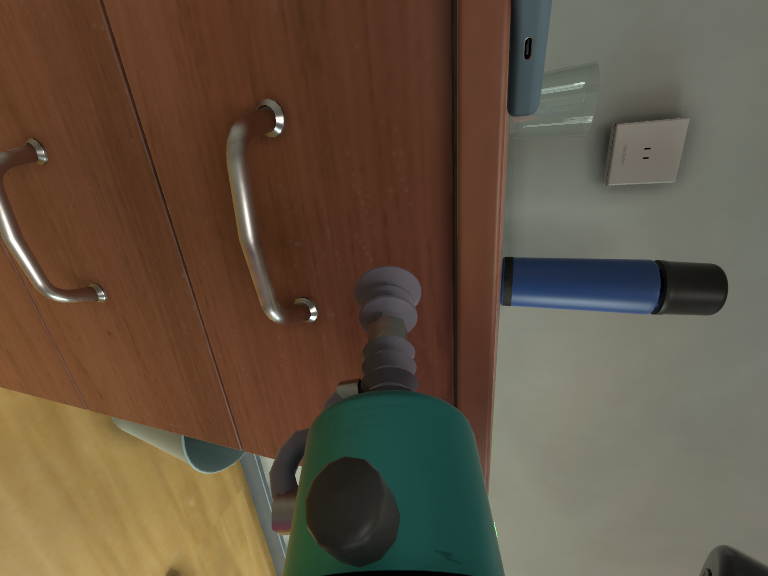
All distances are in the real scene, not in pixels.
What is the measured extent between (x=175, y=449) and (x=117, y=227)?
583mm

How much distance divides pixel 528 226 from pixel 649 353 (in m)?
0.33

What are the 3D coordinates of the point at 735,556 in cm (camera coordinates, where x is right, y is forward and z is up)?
(18.9, 18.1, -14.5)

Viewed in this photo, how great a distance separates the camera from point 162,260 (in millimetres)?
282

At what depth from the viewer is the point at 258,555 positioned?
4.286ft

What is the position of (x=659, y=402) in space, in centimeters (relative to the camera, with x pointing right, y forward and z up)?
(53.1, 64.7, -22.1)

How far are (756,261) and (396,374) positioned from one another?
2.355 ft

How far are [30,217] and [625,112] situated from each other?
0.75 meters

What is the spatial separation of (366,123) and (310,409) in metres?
0.23

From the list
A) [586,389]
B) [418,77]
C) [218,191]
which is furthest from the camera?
[586,389]

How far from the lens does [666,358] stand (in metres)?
0.61

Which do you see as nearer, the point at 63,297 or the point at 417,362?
the point at 417,362

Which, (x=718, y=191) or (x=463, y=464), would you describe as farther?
(x=718, y=191)

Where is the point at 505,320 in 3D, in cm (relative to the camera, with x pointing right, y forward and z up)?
(24.9, 68.7, -6.6)

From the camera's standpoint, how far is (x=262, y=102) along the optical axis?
19.8 cm

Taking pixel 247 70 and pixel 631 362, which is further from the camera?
pixel 631 362

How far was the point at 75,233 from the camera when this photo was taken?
30.6 centimetres

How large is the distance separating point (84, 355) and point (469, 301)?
0.44 m

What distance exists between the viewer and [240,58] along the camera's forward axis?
19.6cm

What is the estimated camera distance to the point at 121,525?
815mm

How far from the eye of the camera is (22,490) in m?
0.64

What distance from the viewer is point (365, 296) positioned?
116 mm

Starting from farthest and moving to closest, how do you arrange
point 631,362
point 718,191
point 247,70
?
point 631,362 > point 718,191 > point 247,70
